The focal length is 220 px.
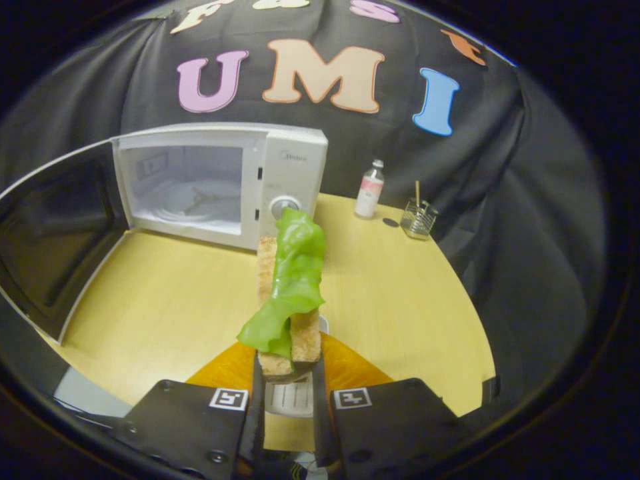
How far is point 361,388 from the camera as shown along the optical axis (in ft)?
0.21

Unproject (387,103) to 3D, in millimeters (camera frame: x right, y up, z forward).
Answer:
(228, 473, 499)

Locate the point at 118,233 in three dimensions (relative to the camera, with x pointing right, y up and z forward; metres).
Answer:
(-0.422, 0.021, 0.296)

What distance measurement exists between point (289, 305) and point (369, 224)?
540 mm

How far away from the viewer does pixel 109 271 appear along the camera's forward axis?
24.7 centimetres

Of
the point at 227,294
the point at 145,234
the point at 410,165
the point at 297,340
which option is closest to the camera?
the point at 297,340

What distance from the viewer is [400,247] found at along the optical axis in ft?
1.78

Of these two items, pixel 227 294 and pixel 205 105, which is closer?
pixel 227 294

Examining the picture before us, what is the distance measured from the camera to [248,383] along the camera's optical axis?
0.07 metres

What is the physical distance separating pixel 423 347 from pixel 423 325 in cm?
5.3

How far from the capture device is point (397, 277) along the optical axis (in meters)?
0.44

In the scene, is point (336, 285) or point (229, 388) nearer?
point (229, 388)

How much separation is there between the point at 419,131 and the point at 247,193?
1.959 feet

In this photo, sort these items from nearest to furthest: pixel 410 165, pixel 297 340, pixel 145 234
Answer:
pixel 297 340, pixel 145 234, pixel 410 165

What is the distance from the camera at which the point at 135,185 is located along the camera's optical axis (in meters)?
0.30

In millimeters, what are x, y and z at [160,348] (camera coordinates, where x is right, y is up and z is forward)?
(-208, -169, 189)

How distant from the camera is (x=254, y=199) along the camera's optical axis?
32.9 centimetres

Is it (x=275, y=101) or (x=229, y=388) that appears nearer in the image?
(x=229, y=388)

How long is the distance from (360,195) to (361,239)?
0.16 meters

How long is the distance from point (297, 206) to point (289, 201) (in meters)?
0.01

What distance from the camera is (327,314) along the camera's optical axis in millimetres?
322

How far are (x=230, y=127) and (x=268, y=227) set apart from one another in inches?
7.55

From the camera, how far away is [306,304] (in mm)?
99
